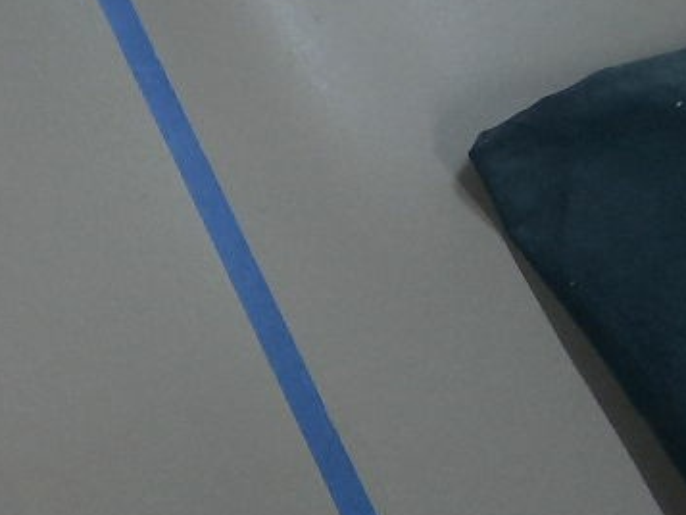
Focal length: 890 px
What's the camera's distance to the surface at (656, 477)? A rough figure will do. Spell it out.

Two hundred eighty-six millimetres.

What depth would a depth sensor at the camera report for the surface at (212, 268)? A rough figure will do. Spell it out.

Two hundred seventy-five millimetres.

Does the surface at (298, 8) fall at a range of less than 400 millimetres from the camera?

Yep.

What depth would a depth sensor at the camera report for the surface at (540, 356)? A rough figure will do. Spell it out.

Two hundred ninety-two millimetres.

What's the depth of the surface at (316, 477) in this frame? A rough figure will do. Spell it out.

Two hundred sixty millimetres.

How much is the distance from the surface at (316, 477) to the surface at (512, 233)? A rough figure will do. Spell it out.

One hundred six millimetres.

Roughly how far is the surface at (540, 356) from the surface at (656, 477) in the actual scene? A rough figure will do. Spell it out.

Fifty-one millimetres.

